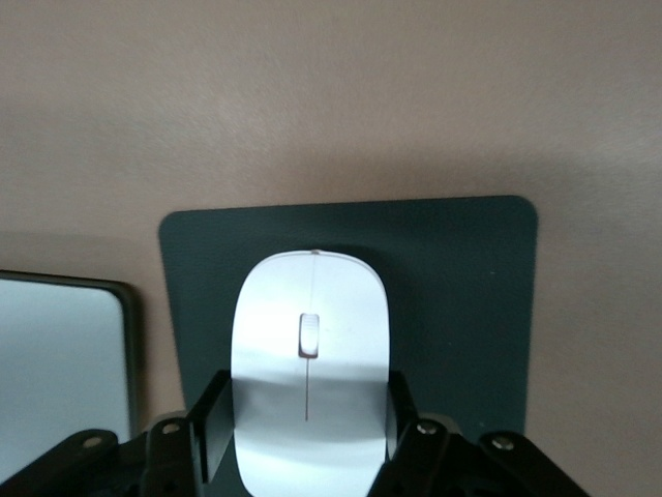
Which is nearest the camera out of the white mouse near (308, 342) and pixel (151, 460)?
pixel (151, 460)

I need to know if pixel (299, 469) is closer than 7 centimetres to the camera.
nope

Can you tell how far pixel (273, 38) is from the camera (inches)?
6.2 inches

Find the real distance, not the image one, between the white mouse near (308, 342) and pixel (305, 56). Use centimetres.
11.1 centimetres

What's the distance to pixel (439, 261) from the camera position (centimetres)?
17.3 centimetres

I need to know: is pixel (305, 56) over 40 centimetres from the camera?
nope

